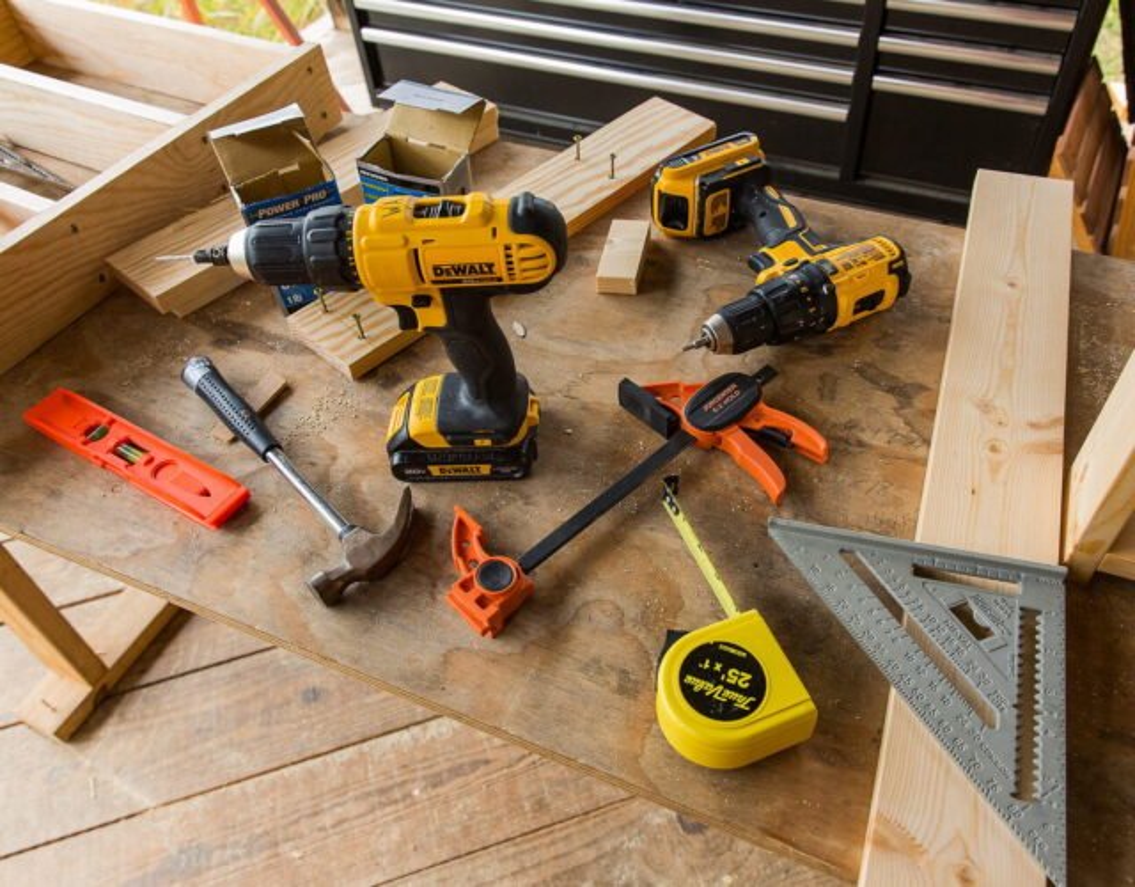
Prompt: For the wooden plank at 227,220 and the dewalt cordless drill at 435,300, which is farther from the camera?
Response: That's the wooden plank.

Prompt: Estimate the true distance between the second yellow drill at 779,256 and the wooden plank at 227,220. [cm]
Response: approx 45.0 centimetres

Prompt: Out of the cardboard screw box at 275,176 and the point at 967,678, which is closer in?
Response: That's the point at 967,678.

